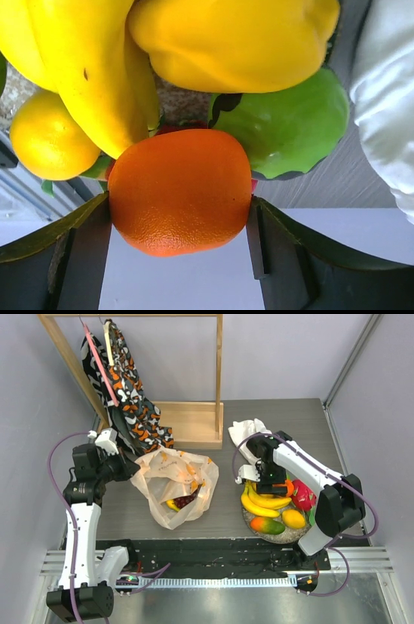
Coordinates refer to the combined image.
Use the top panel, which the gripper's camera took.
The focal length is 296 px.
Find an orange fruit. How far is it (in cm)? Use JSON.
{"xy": [179, 188], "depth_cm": 12.6}
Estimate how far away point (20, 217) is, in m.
0.515
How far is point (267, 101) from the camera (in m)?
0.148
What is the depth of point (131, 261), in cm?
48.6
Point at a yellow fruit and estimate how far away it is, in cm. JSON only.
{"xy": [247, 26], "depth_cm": 10.7}
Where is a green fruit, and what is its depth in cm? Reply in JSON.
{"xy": [289, 124], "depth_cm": 15.1}
